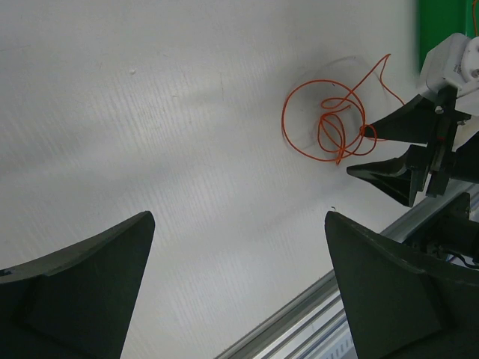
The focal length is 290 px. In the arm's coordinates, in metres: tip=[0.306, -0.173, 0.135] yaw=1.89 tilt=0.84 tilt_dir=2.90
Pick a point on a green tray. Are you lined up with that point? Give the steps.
Green tray: at (443, 18)
Spot straight below the gripper: (165, 177)
Gap right in the picture ≈ 0.354 m
Gap up in the picture ≈ 0.177 m
Picture right, in the arm's axes = (cos(yaw), sin(yaw)) = (cos(1.89), sin(1.89)) = (-0.314, 0.949)
Picture up, in the arm's axes = (-sin(yaw), cos(yaw)) = (-0.949, -0.314)
Move = gap right × picture right + gap up × picture up = 0.354 × (-0.314, 0.949) + 0.177 × (-0.949, -0.314) = (-0.279, 0.280) m
New position = tip + move = (0.306, -0.173) + (-0.279, 0.280) = (0.027, 0.107) m
Length of the move = √((-0.279)² + 0.280²) = 0.395 m
Lined up (within 0.02 m)? 0.395 ≥ 0.02, so no
